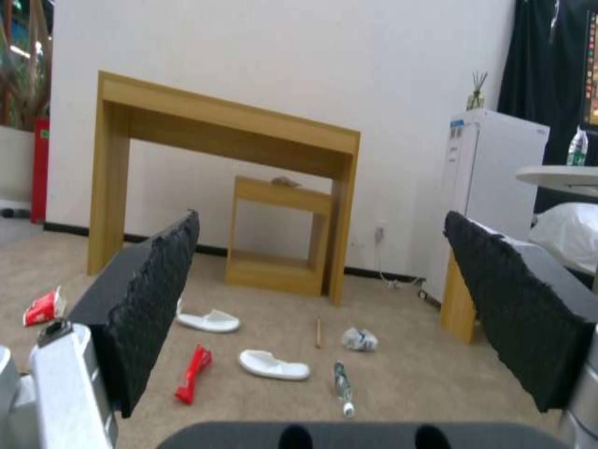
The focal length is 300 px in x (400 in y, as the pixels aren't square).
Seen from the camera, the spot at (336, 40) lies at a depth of 7 ft.
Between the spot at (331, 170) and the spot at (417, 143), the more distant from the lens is the spot at (417, 143).
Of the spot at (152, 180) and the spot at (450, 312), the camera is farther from the spot at (152, 180).
